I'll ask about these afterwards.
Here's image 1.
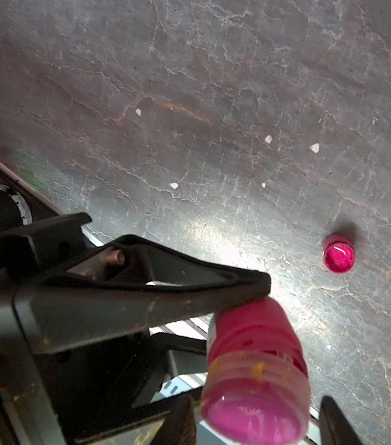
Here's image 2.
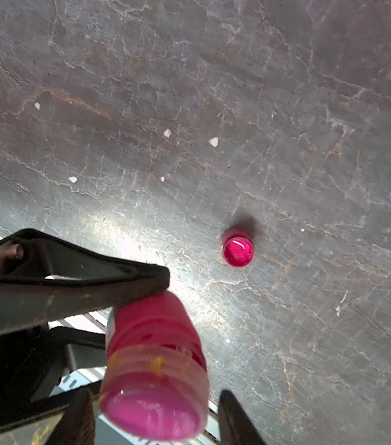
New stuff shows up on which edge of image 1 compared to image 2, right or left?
left
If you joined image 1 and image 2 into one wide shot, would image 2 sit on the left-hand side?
no
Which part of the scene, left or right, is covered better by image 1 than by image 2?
left
